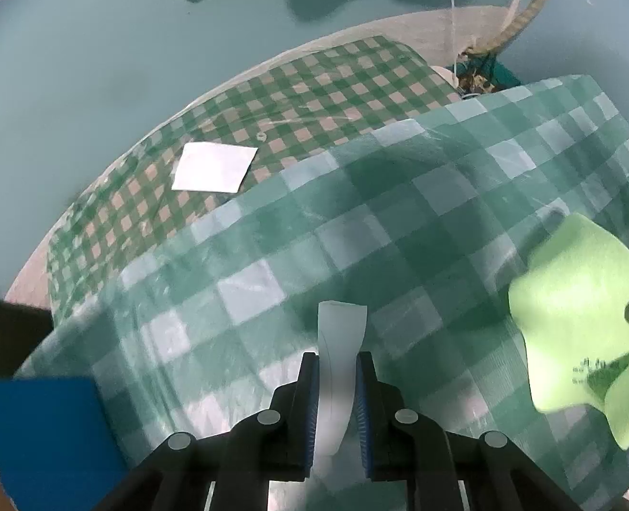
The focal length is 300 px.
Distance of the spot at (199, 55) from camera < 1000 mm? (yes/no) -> yes
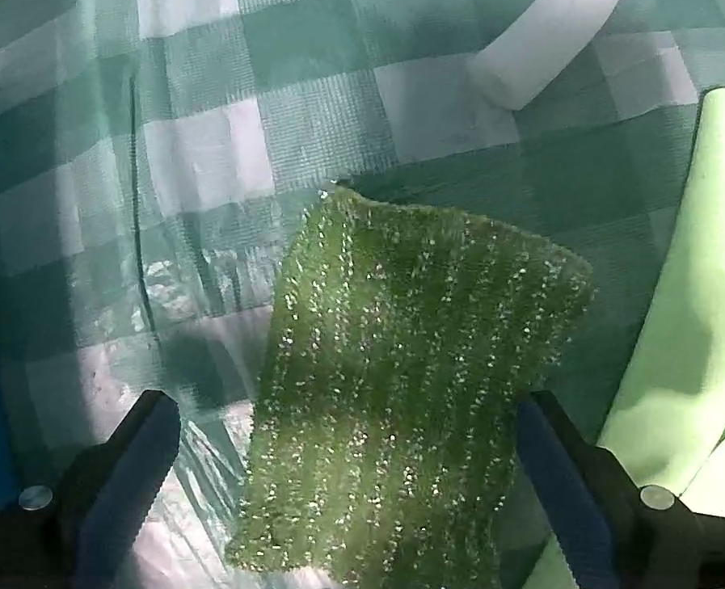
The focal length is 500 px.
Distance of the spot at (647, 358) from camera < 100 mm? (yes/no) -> no
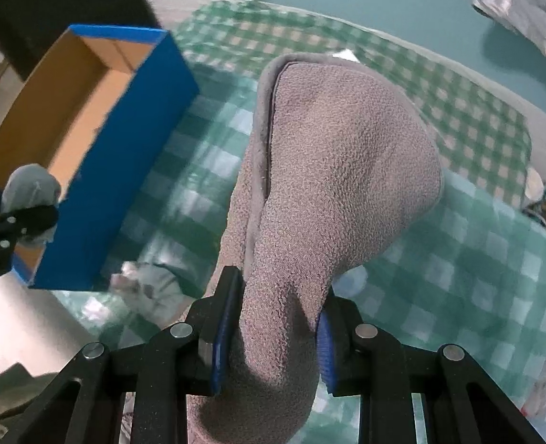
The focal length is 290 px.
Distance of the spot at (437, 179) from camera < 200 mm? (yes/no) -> yes
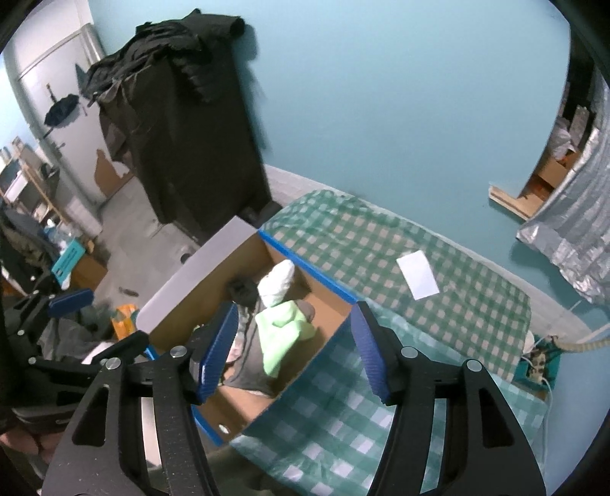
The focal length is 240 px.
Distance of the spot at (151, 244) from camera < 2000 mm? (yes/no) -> yes
